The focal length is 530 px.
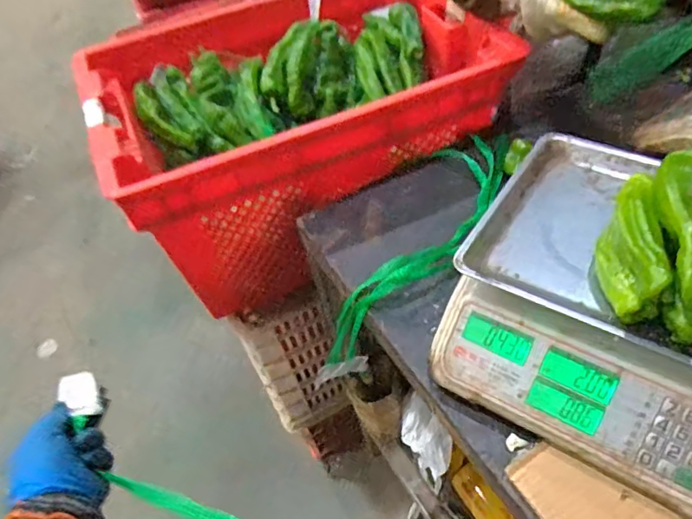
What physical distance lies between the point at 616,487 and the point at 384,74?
0.73 meters

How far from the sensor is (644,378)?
44.4cm

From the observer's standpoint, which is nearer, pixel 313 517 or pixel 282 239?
pixel 282 239

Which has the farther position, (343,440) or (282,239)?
(343,440)

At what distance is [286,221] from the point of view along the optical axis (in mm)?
834

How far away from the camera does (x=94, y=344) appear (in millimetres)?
1676

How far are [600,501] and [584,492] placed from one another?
0.01 m

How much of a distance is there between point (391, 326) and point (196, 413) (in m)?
1.36

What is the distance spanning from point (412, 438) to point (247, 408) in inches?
39.43

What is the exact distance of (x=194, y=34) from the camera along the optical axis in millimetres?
967

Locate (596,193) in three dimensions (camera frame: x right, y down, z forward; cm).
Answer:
(26.9, -7.0, 55.3)

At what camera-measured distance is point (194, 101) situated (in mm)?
979

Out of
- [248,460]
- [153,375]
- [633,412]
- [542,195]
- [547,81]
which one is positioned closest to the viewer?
[633,412]

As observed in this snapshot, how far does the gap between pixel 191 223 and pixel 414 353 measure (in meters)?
0.37

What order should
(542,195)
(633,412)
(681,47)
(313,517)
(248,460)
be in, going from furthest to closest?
(248,460), (313,517), (681,47), (542,195), (633,412)

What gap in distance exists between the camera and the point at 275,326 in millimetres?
952

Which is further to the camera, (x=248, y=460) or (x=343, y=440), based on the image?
(x=248, y=460)

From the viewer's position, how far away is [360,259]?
2.361ft

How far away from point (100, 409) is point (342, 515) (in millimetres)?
1013

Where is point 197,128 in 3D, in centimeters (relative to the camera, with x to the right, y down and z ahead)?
(-24.0, -21.1, 90.9)

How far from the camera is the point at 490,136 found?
3.127 feet

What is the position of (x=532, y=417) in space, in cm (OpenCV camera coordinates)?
(18.2, 15.3, 48.8)

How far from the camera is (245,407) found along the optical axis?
6.245 ft
